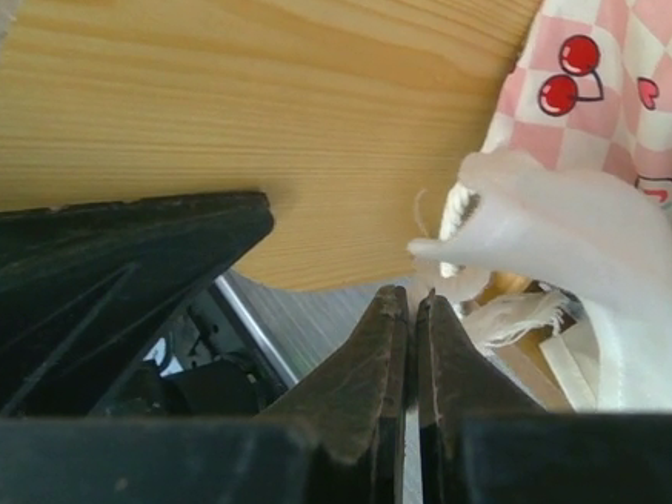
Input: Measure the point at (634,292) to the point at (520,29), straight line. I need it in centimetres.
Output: 8.4 centimeters
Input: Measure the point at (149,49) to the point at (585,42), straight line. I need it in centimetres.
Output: 11.7 centimeters
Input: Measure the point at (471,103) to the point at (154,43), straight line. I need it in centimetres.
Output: 10.7 centimeters
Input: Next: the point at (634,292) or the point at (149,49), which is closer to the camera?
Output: the point at (149,49)
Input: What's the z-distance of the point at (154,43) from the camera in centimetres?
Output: 12.5 centimeters
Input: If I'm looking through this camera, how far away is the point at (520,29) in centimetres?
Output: 18.7 centimeters
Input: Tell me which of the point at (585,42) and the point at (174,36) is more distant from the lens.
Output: the point at (585,42)
